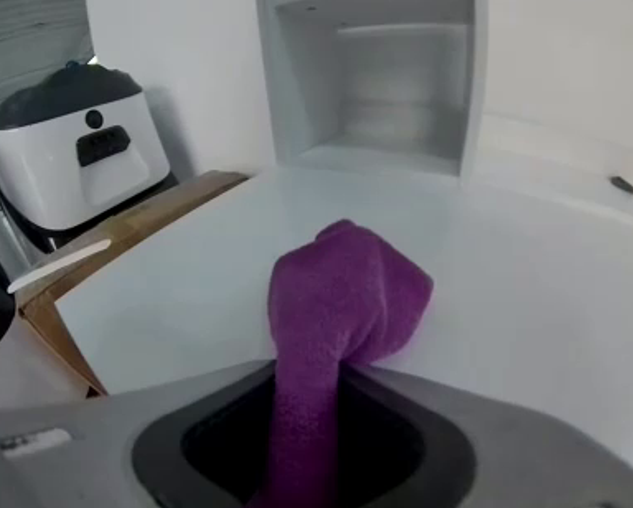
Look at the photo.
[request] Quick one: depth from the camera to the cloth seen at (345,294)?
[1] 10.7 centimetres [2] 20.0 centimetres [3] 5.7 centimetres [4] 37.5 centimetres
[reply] 1
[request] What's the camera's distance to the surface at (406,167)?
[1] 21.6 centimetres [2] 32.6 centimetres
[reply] 2
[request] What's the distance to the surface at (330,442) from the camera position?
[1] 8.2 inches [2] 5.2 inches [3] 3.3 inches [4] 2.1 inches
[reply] 3
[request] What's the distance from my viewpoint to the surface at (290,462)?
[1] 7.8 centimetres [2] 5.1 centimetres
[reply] 1
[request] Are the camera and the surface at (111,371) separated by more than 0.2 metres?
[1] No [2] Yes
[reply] 1
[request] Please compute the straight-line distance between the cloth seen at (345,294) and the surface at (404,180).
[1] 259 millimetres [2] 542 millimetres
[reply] 1
